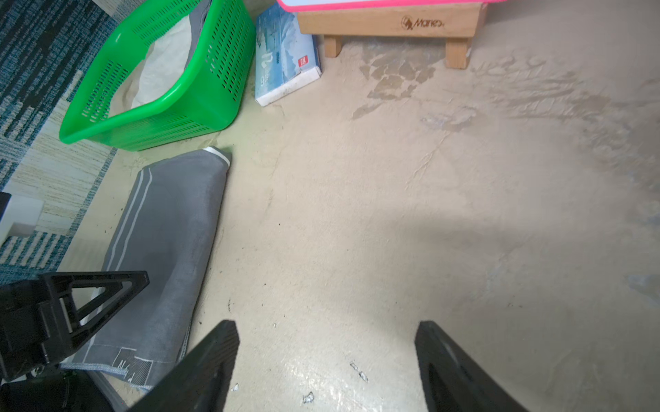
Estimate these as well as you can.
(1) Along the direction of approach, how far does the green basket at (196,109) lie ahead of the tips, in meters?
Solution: 0.263
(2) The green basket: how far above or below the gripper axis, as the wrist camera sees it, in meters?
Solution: up: 0.056
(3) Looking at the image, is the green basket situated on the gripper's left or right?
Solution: left
